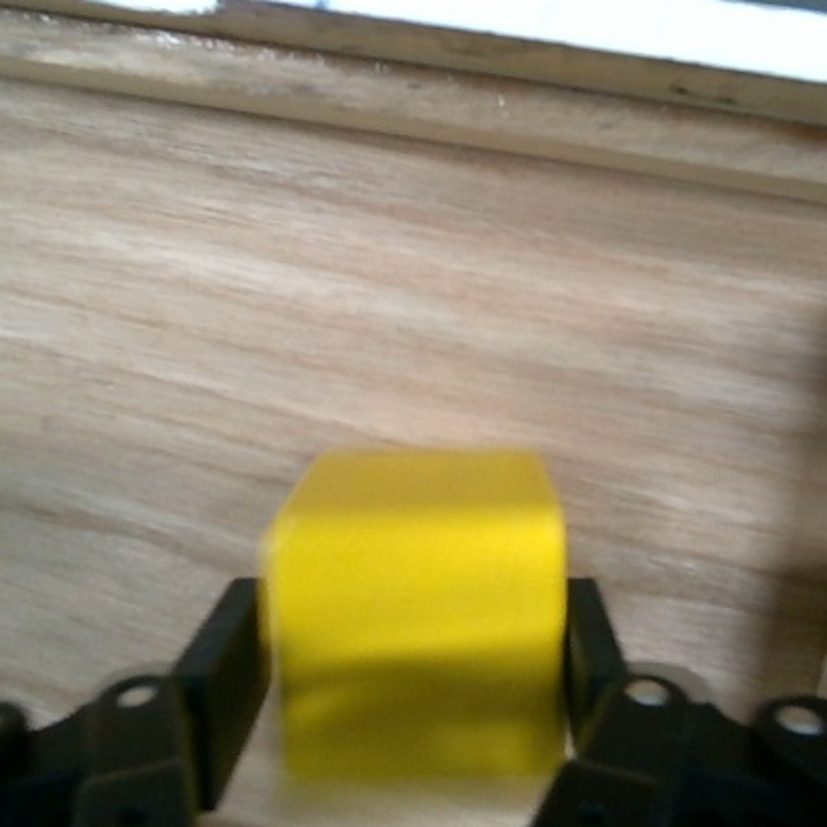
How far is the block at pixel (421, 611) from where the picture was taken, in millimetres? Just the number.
134

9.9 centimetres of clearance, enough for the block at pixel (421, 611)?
Yes.

